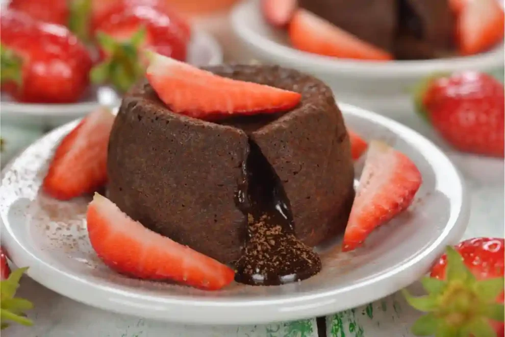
From where the picture was taken, the strawberry stem at column 120, row 61 is about 40cm away.
Width-wise, the chocolate lava cake at column 234, row 167 comes in at 7cm.
Looking through the camera, the red strawberry at column 212, row 91 is about 30cm away.
As far as I can tell, the chocolate sauce pool at column 270, row 230 is 30cm from the camera.
From the lens, the chocolate lava cake at column 234, row 167 is about 29cm away.
